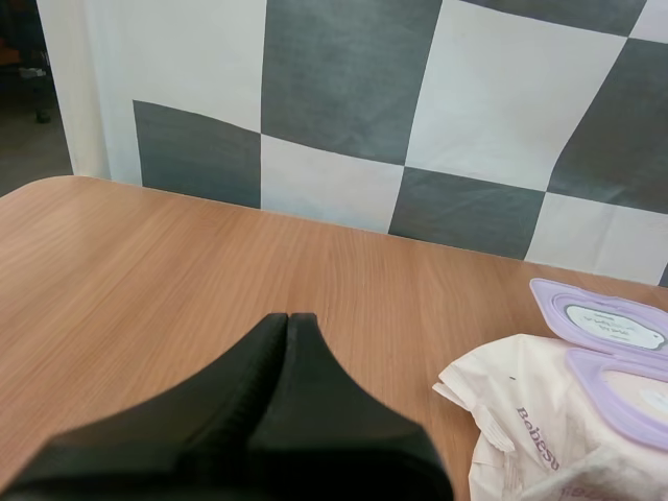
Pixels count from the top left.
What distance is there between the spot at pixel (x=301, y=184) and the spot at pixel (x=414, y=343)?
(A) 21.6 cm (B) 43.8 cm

(A)

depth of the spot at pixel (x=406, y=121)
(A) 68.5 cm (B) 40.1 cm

(B)

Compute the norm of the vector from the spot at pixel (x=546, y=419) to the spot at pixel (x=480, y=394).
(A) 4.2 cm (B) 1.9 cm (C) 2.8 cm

(A)

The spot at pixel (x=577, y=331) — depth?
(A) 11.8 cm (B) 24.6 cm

(B)

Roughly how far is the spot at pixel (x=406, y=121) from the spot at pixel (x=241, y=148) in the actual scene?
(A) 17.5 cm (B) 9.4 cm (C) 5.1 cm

(A)

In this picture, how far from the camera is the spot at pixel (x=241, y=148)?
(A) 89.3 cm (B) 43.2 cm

(B)

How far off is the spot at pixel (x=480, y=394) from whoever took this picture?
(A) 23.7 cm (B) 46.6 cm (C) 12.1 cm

(A)

